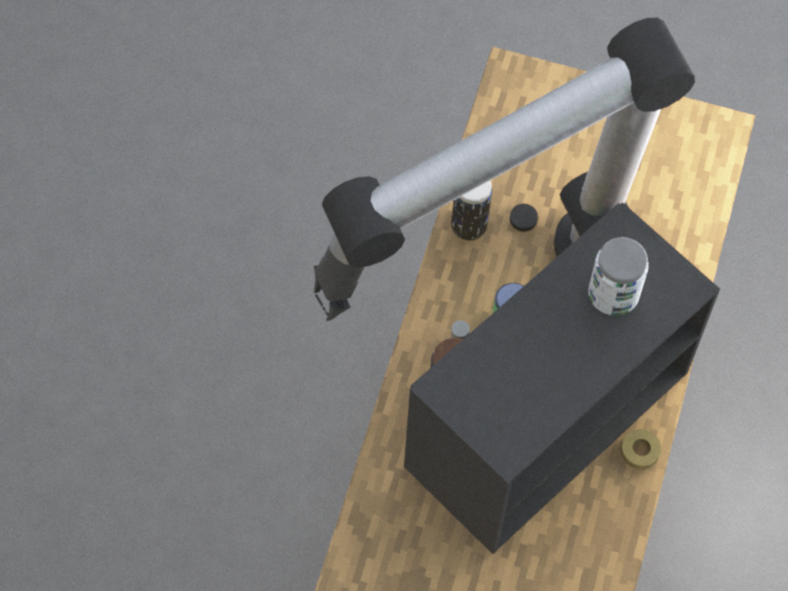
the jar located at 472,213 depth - 3.58m
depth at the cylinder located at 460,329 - 3.57m
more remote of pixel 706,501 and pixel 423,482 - pixel 706,501
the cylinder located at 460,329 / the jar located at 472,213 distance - 0.21m
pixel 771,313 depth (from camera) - 4.38m
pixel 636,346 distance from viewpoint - 3.23m
